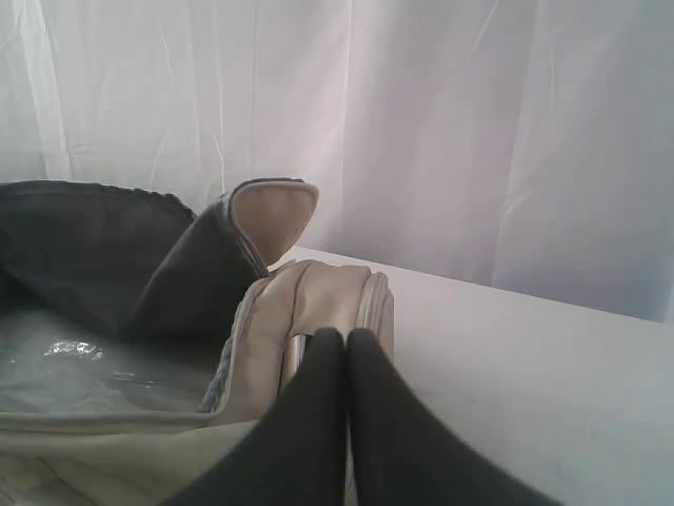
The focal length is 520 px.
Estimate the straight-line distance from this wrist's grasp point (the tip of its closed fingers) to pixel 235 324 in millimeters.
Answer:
216

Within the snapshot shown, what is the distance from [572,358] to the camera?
24.31 inches

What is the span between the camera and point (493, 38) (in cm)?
68.1

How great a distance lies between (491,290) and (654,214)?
239 millimetres

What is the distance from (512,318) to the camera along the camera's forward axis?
69.5 centimetres

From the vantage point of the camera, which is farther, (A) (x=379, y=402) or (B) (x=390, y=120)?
(B) (x=390, y=120)

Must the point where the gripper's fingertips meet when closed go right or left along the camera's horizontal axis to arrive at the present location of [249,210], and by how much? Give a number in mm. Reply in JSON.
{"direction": "left", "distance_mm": 70}

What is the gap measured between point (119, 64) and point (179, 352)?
1.934 feet

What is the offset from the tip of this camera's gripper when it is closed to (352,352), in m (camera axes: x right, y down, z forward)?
(0.001, -0.010, -0.018)

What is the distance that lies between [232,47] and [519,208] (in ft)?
1.607

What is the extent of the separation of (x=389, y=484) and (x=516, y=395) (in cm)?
53.4

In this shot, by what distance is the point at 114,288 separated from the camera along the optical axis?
488 mm

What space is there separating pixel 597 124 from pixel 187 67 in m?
0.604

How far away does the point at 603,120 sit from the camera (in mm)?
687

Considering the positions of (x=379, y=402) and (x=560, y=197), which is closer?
(x=379, y=402)

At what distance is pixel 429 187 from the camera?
78.7cm

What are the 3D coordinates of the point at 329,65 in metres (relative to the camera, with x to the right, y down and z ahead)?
(-0.011, -0.241, 0.753)

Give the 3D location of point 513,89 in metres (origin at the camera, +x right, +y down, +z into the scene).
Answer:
(0.236, -0.192, 0.700)

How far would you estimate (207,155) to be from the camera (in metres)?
0.877

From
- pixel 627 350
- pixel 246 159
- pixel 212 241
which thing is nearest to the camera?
pixel 212 241

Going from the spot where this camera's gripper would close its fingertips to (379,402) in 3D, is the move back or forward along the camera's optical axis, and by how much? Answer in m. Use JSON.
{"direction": "back", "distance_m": 0.036}

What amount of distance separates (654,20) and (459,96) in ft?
0.788

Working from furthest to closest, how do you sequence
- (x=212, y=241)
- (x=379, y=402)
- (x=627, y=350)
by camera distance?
(x=627, y=350)
(x=212, y=241)
(x=379, y=402)

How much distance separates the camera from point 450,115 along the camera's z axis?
735 millimetres

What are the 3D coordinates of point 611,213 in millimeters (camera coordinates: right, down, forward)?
(383, -27, 732)

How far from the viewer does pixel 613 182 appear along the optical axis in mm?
715

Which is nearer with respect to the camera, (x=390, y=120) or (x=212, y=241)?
(x=212, y=241)
